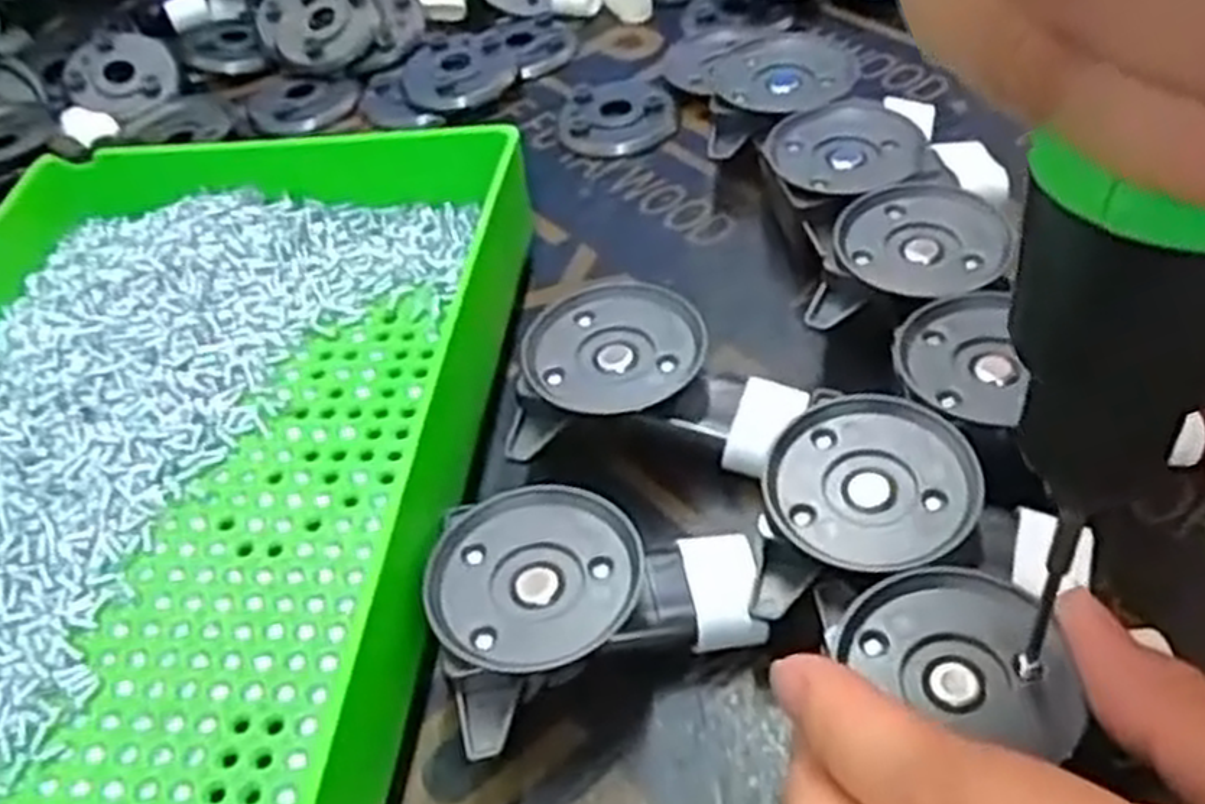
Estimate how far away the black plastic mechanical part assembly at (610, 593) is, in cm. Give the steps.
Endpoints: (443, 677), (762, 541)
Physical span ≈ 7.2 cm
Apparent span = √((762 − 443)² + (677 − 541)²) = 347 px
Focal length ≈ 1120 px
Distance = focal length × physical span / apparent span = 1120 × 7.2 / 347 = 23.2 cm
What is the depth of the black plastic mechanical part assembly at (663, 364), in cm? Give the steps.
Endpoints: (513, 375), (813, 396)
Physical span ≈ 7.3 cm
Apparent span = √((813 − 513)² + (396 − 375)²) = 301 px
Distance = focal length × physical span / apparent span = 1120 × 7.3 / 301 = 27.2 cm
